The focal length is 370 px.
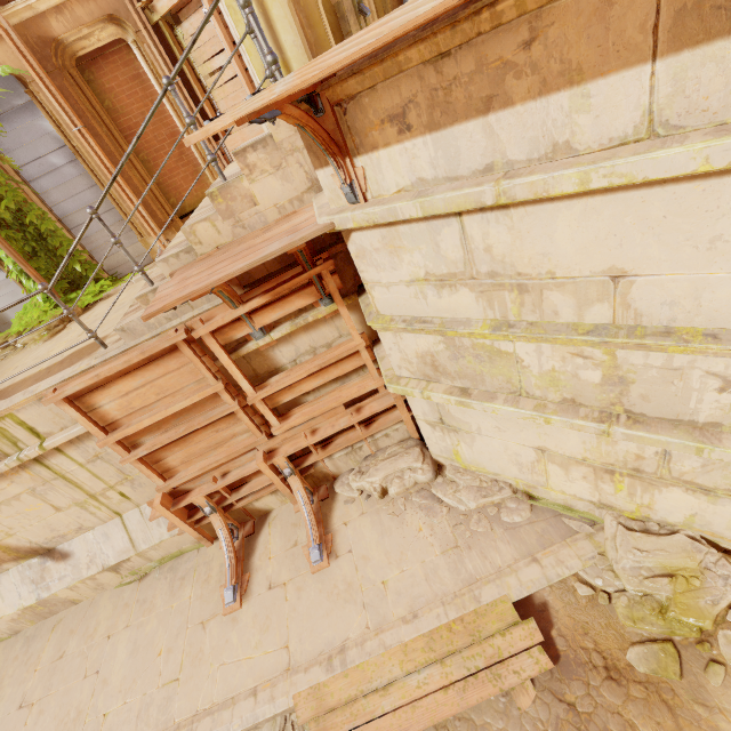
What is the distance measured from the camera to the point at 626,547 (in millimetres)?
3902

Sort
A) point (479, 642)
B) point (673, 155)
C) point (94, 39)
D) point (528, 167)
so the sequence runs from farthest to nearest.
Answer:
point (94, 39) > point (479, 642) > point (528, 167) > point (673, 155)

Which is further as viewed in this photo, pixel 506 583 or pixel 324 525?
pixel 324 525

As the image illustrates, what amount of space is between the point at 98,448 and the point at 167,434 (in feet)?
3.55

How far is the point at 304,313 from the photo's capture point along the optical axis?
5051 millimetres

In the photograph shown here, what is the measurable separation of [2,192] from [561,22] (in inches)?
406

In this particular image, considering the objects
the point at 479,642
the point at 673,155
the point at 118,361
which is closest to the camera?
the point at 673,155

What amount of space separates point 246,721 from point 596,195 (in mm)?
6207

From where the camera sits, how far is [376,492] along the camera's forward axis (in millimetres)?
5629

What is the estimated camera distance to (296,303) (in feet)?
15.9

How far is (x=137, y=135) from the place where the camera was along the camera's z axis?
3771mm

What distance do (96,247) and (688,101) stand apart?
10.9 m

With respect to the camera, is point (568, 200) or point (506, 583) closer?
point (568, 200)

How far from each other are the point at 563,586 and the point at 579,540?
21.5 inches

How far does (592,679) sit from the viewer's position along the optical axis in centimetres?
358

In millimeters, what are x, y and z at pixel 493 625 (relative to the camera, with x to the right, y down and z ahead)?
(1427, 2885, 4059)

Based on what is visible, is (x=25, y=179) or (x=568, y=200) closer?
(x=568, y=200)

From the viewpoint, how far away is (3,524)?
5723 mm

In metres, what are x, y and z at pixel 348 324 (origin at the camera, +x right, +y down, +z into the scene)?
(-0.23, -0.56, 5.08)

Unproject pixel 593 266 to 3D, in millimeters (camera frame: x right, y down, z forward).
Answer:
(1600, -694, 2566)

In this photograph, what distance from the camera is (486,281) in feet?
10.3

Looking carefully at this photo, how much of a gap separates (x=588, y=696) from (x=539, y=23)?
5.34 m

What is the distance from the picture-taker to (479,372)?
3.85 metres
